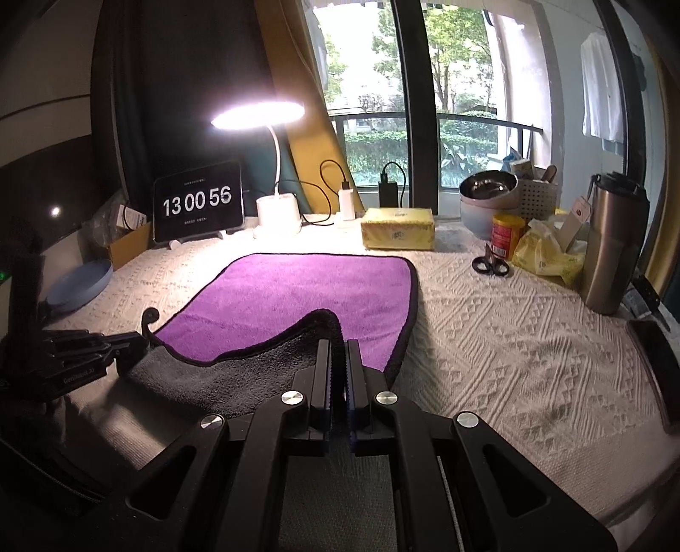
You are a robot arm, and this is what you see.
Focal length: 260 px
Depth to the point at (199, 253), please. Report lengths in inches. Roughly 19.6 inches.
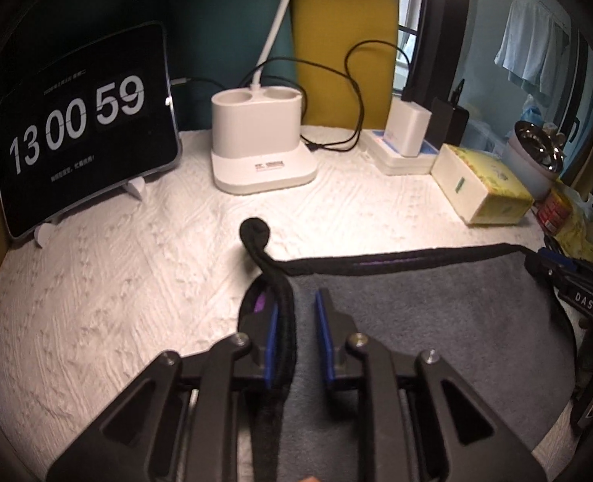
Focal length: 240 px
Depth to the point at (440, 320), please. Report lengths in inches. Roughly 5.0 inches.
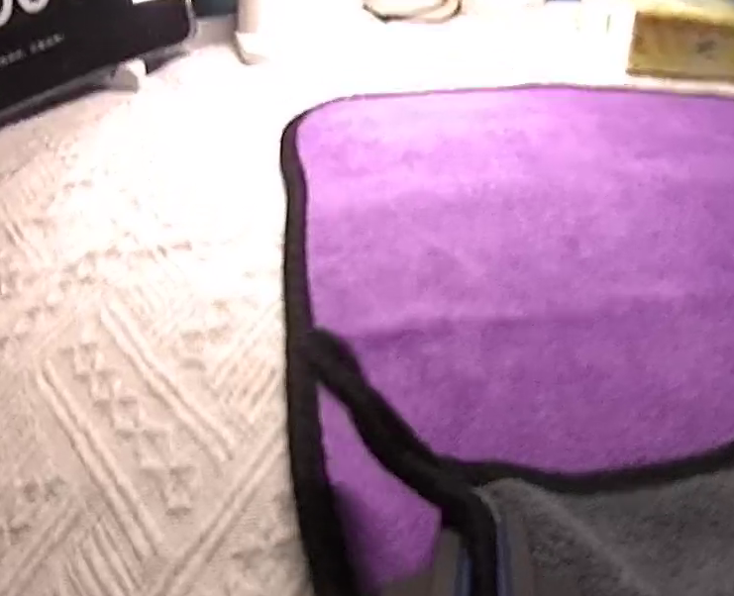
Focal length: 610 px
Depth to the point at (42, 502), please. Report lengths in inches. Roughly 6.1 inches.
